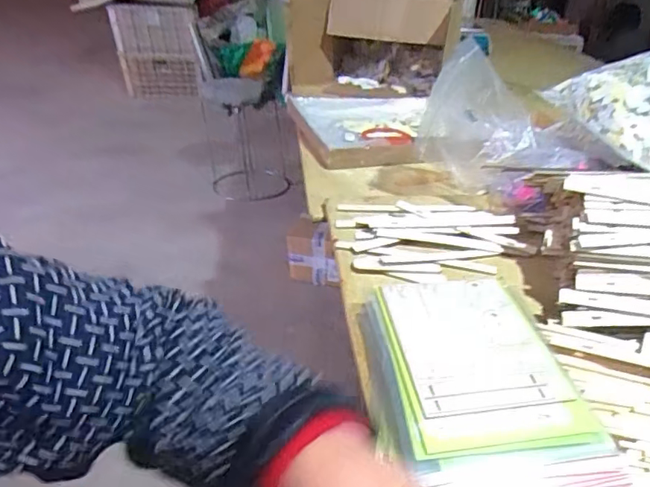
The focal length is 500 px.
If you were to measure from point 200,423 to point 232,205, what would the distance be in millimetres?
1997

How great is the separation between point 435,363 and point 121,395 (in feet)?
0.762

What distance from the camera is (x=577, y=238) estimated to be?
488 mm

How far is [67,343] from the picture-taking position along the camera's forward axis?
285 millimetres

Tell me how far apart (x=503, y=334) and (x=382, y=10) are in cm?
94.9

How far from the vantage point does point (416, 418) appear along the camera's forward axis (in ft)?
1.183

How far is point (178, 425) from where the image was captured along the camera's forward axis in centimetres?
29.6

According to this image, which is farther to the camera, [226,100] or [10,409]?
[226,100]

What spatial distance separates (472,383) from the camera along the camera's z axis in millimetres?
386

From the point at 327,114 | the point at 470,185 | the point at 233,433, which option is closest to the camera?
the point at 233,433

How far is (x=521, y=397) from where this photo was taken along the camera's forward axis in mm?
374

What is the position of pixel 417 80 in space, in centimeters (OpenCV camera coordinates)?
(25.3, -42.2, 135.8)

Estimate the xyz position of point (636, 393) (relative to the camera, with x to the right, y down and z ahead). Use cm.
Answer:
(27.0, 12.9, 38.3)

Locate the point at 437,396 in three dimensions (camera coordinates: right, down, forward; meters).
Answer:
(0.089, 0.122, 0.376)

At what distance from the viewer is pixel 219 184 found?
7.854 ft

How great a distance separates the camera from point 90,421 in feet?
0.961

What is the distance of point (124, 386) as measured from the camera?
306 millimetres

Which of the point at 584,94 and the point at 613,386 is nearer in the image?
the point at 613,386

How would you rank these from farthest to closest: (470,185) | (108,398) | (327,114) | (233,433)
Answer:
1. (327,114)
2. (470,185)
3. (108,398)
4. (233,433)

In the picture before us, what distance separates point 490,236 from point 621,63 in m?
0.332

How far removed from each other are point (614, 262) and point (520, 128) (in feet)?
0.799

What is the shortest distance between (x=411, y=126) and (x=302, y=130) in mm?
209

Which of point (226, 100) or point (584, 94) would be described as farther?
point (226, 100)
